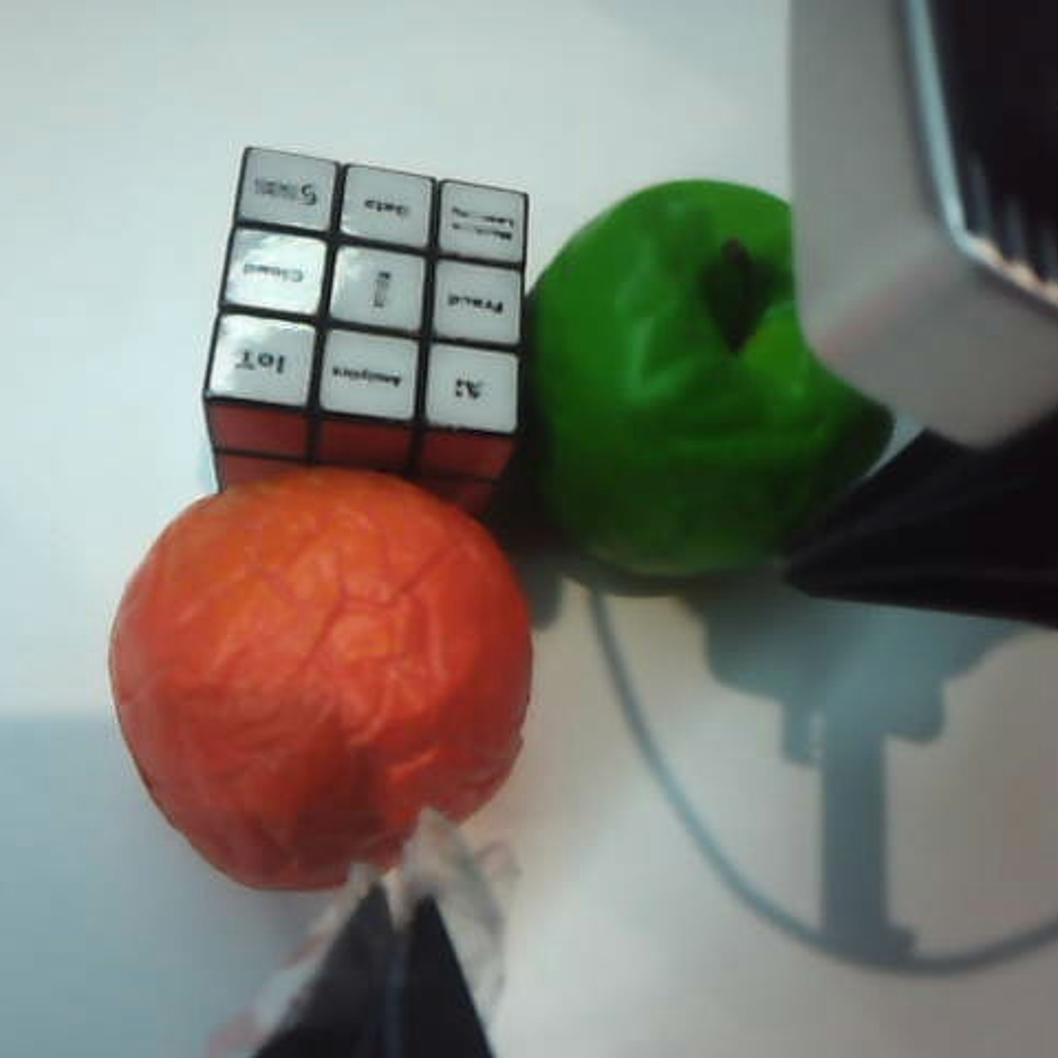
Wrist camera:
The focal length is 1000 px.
At what distance from the camera does the orange fruit at 325,640 appear?
Answer:
147 mm
How far should the jaws open to grab the orange fruit at 325,640?
Answer:
67 mm
Along the viewing direction, how far away is the apple at 697,430?
Answer:
181 mm
